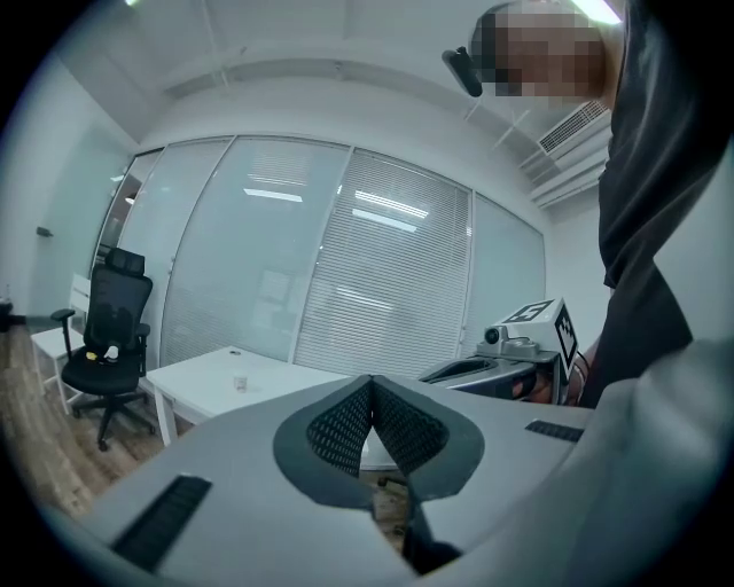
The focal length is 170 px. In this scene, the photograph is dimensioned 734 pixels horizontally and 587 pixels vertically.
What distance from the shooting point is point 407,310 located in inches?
42.22

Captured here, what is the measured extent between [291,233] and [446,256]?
105.1cm

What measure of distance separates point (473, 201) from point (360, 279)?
117.3 centimetres

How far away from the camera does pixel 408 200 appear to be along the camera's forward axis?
3.774ft

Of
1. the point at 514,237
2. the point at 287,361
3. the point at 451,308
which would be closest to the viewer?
the point at 287,361

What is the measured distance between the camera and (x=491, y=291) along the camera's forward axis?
1.18 m

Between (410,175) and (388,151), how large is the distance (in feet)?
0.91

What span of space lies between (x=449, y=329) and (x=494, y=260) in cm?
71.2

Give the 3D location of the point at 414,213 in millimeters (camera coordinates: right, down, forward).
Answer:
(337, -561, 1146)

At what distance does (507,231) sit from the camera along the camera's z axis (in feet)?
4.18

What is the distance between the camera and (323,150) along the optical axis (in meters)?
1.09

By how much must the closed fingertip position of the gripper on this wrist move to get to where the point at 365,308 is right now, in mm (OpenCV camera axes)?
(-19, 46, 923)

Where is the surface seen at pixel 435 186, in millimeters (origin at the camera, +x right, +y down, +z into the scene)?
(543, -849, 1203)

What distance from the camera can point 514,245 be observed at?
4.164 feet

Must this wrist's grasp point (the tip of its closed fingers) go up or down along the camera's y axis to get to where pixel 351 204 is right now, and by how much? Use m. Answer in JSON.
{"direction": "up", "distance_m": 0.643}

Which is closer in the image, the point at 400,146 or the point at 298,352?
the point at 298,352

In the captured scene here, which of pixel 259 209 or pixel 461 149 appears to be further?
pixel 461 149

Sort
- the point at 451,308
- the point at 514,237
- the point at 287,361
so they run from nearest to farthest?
the point at 287,361
the point at 451,308
the point at 514,237

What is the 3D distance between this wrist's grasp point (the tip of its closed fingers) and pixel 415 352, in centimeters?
104.4

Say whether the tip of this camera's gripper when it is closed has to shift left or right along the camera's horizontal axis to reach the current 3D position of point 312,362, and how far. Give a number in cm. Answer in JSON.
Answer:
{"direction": "left", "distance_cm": 32.9}

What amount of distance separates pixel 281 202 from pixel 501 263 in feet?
5.71

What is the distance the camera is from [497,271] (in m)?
1.21

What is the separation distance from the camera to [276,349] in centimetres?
93.1

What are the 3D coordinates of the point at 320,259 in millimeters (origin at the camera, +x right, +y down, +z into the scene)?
(-282, -200, 1019)

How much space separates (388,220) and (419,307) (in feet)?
2.02

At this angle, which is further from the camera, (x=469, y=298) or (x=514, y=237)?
(x=514, y=237)

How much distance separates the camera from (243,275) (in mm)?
933
